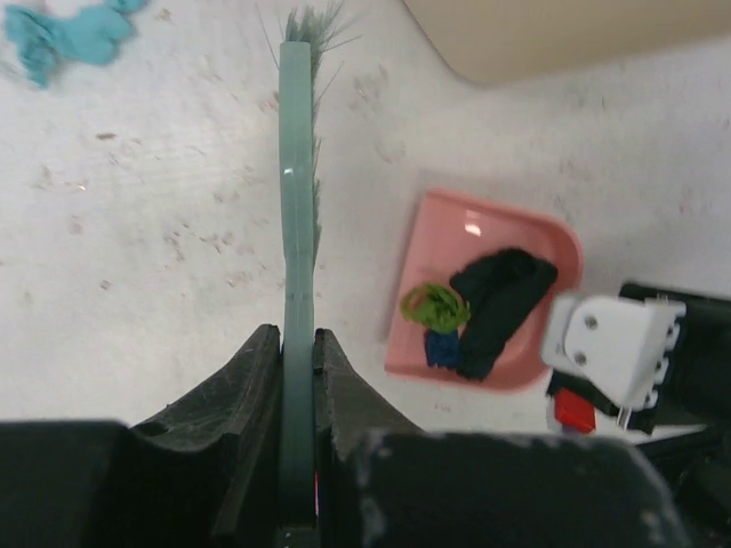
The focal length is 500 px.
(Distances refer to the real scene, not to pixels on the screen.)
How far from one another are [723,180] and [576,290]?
174 mm

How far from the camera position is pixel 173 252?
364 mm

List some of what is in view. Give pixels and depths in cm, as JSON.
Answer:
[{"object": "black crumpled paper scrap", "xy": [503, 287], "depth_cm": 39.7}, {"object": "narrow green plastic hand brush", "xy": [297, 194], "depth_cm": 12.6}, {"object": "yellow-green curl", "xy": [434, 306], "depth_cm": 39.7}, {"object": "small dark blue scrap", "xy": [442, 348], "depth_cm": 40.4}]

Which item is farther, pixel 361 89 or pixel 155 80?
pixel 361 89

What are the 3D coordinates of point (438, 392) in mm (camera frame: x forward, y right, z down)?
(436, 62, 103)

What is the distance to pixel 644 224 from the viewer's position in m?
0.441

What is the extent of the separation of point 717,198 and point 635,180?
0.262ft

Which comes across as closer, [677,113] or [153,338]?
[153,338]

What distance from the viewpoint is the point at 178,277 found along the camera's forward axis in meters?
0.369

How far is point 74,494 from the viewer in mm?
29

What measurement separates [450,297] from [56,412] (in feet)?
1.077

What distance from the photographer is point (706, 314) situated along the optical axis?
0.291m

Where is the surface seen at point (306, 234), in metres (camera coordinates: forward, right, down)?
(0.125, -0.015, -0.010)

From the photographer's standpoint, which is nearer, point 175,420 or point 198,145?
point 175,420

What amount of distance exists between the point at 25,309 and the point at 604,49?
1.322 feet

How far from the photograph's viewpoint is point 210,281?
375 millimetres

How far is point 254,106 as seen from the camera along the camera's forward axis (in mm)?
355

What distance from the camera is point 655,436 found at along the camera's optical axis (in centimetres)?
50.1
